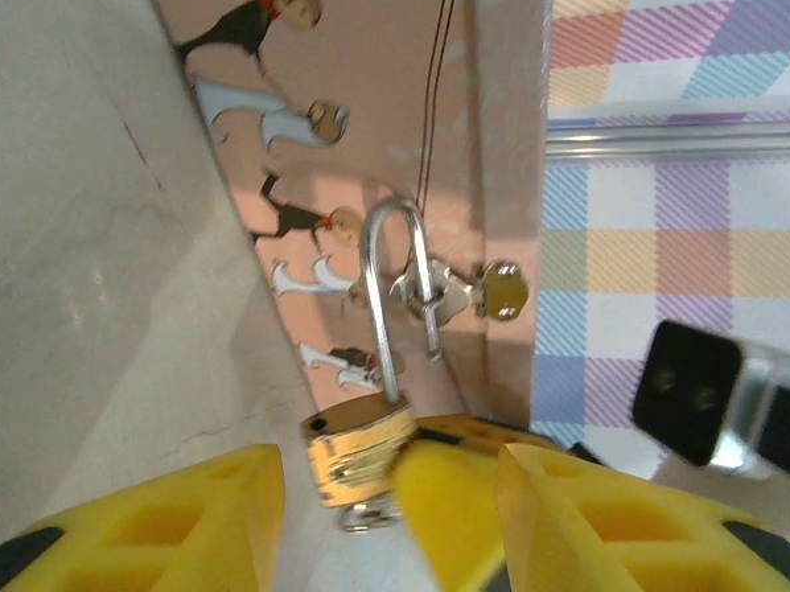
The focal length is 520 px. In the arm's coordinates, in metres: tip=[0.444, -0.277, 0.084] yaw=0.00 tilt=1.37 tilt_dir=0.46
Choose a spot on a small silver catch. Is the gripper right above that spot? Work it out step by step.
Small silver catch: pixel (452, 295)
Where the gripper would land: (103, 449)
Error right in the picture ≈ 0.057 m
Error up in the picture ≈ 0.030 m
Picture right, in the arm's axes = (cos(yaw), sin(yaw)) = (cos(0.00), sin(0.00)) = (1.000, 0.000)
Picture up, in the arm's axes = (-sin(yaw), cos(yaw)) = (0.000, 1.000)
Move = error right · picture right + error up · picture up = 0.057 · (1.000, 0.000) + 0.030 · (0.000, 1.000) = (0.057, 0.030) m
Goal = tip + move = (0.444, -0.277) + (0.057, 0.030) = (0.501, -0.247) m
Length of the move = √(0.057² + 0.030²) = 0.064 m
Lined up (within 0.02 m)? 0.064 ≥ 0.02, so no
